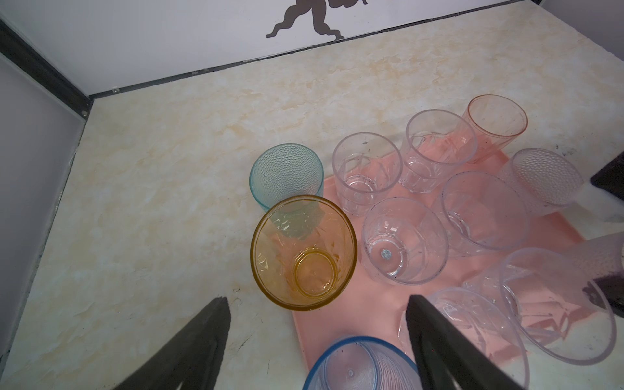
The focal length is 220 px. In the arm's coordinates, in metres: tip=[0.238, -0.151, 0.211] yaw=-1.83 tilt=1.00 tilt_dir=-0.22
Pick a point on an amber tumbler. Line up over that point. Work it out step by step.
Amber tumbler: pixel (306, 264)
Going straight down, the gripper lands at: (325, 319)
Offset right in the picture ≈ -0.023 m
Offset up in the picture ≈ 0.060 m
Picture right, in the arm's axes = (cos(yaw), sin(yaw)) = (cos(-1.83), sin(-1.83)) = (-0.256, -0.967)
Picture up, in the arm's axes = (-sin(yaw), cos(yaw)) = (0.967, -0.256)
Move = offset right * picture right + offset up * picture up = -0.023 * (-0.256, -0.967) + 0.060 * (0.967, -0.256) = (0.064, 0.007) m
New position = tip + move = (0.238, -0.151) + (0.064, 0.007) = (0.302, -0.144) m
Length of the move = sqrt(0.064^2 + 0.007^2) = 0.064 m
Already lined up (within 0.02 m)? 0.064 >= 0.02, so no
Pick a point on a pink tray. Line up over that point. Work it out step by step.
Pink tray: pixel (367, 309)
Going straight down, the gripper lands at: (325, 319)
Offset right in the picture ≈ 0.052 m
Offset up in the picture ≈ 0.010 m
Picture right, in the arm's axes = (cos(yaw), sin(yaw)) = (cos(-1.83), sin(-1.83)) = (-0.256, -0.967)
Picture up, in the arm's axes = (-sin(yaw), cos(yaw)) = (0.967, -0.256)
Move = offset right * picture right + offset up * picture up = 0.052 * (-0.256, -0.967) + 0.010 * (0.967, -0.256) = (-0.004, -0.053) m
New position = tip + move = (0.238, -0.151) + (-0.004, -0.053) = (0.234, -0.204) m
Length of the move = sqrt((-0.004)^2 + (-0.053)^2) = 0.053 m
Already lined up (within 0.02 m)? 0.053 >= 0.02, so no
